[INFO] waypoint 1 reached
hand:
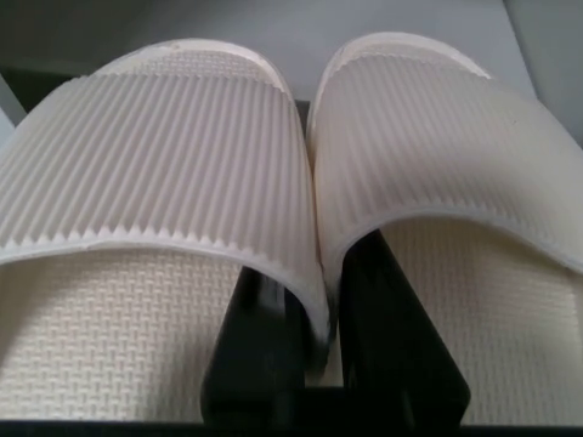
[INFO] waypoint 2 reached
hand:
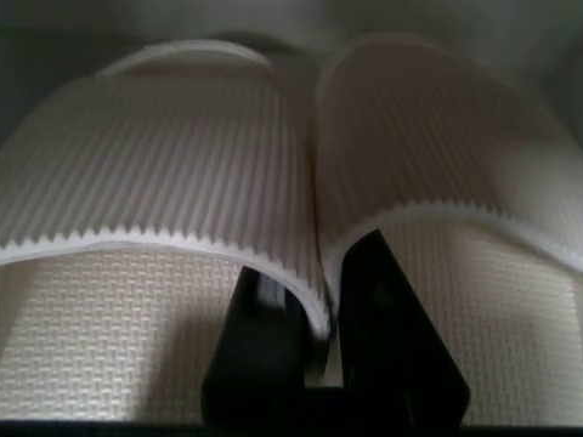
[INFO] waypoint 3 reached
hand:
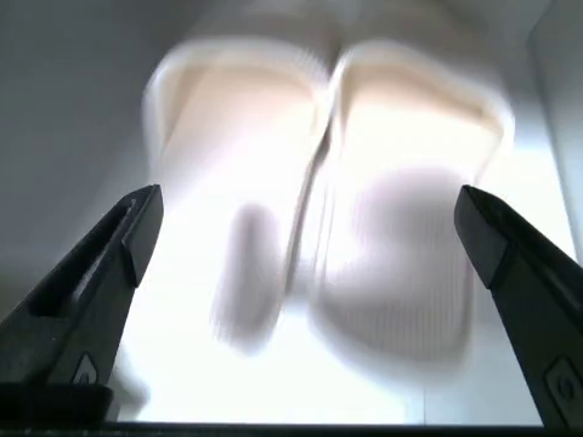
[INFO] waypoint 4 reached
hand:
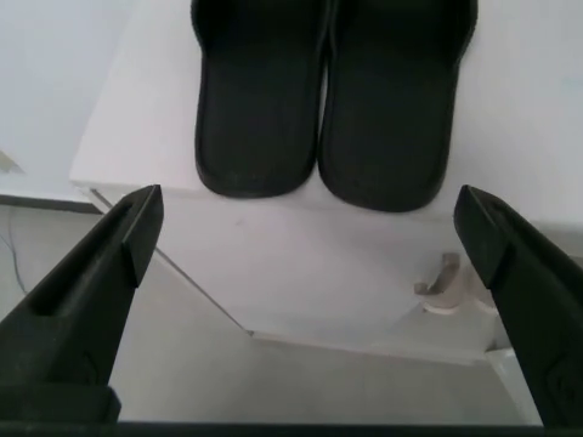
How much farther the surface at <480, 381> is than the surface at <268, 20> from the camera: 72.3 centimetres.
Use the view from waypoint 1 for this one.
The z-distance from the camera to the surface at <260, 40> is 25.4 centimetres.
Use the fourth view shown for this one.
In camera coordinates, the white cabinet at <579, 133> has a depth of 26.4 centimetres.
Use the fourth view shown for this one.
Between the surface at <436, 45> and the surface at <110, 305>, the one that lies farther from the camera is the surface at <436, 45>.
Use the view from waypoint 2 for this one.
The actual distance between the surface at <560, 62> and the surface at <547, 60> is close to 0.6 centimetres.
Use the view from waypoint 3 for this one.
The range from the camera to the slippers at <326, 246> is 17.9 centimetres.
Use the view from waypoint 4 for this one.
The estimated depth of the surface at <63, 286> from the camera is 8.4 centimetres.
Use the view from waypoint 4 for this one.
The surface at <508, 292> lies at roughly 10.3 centimetres from the camera.
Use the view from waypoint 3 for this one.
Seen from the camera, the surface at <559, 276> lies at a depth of 8.4 centimetres.
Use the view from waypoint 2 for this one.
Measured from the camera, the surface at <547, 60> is 19.3 centimetres away.
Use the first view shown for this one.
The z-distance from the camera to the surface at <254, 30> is 25.6 centimetres.
